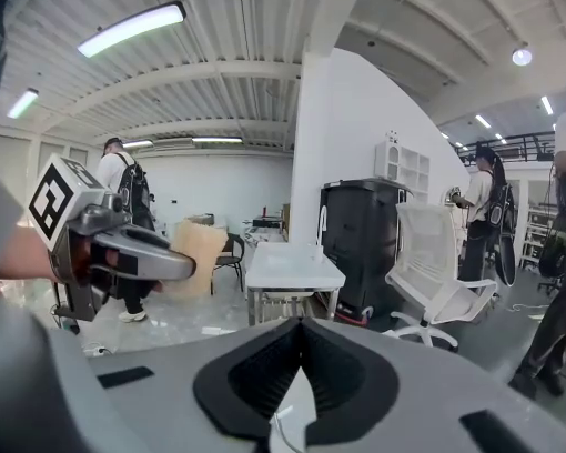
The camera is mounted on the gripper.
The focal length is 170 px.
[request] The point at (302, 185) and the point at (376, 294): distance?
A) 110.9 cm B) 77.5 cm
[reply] A
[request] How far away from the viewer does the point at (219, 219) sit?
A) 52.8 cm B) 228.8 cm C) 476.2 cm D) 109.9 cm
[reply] C
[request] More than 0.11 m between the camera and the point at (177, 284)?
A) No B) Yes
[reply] B
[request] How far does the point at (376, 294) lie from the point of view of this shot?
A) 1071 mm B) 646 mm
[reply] A
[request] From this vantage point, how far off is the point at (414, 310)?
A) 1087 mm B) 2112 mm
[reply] A
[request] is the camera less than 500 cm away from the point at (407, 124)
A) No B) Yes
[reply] B
